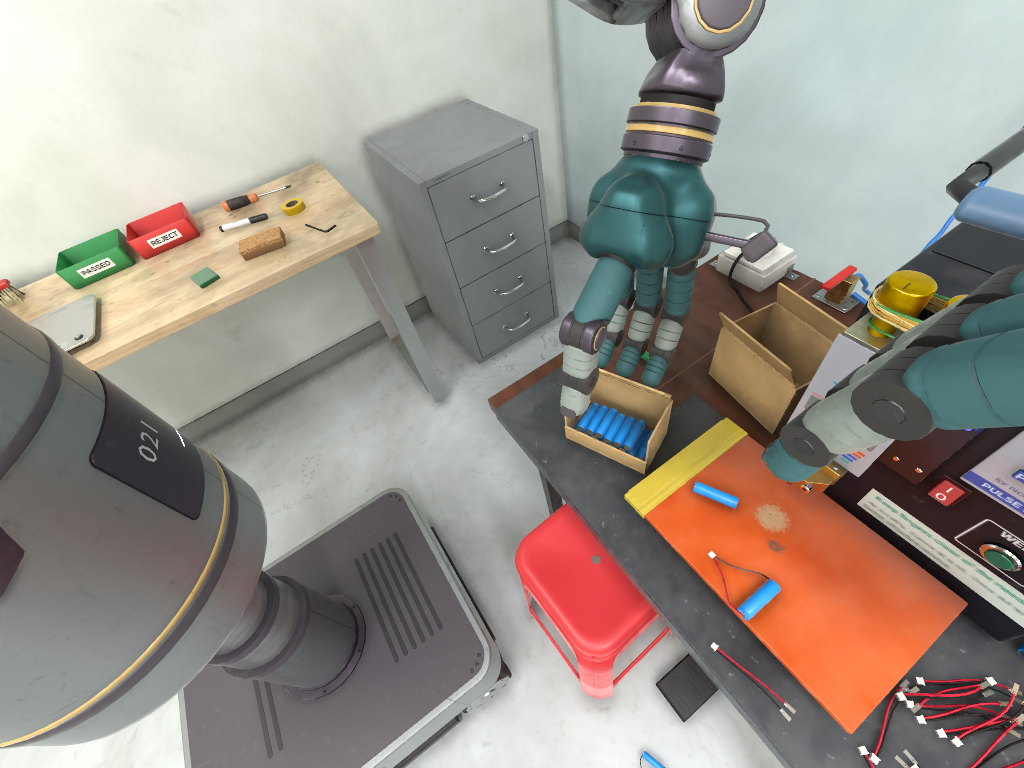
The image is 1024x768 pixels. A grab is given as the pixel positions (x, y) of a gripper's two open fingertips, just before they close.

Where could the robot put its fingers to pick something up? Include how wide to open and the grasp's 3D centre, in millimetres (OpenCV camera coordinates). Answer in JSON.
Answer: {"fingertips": [[742, 584], [774, 617]], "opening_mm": 38, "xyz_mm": [259, 228, 463]}

